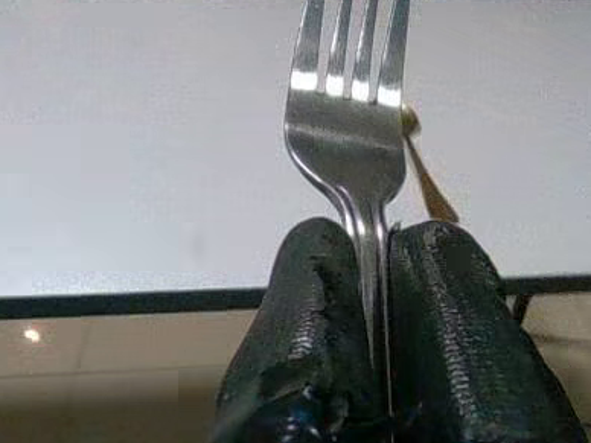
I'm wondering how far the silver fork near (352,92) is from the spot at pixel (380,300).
Close to 5.7 centimetres.
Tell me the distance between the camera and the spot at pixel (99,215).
Around 38.0 centimetres.
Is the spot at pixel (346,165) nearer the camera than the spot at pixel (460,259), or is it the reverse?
The spot at pixel (460,259) is closest.
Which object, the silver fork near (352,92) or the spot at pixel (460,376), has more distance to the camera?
Looks like the silver fork near (352,92).
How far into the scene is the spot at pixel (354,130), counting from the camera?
Depth: 12.2 centimetres.
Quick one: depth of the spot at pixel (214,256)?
The camera is 35.1 centimetres from the spot at pixel (214,256).
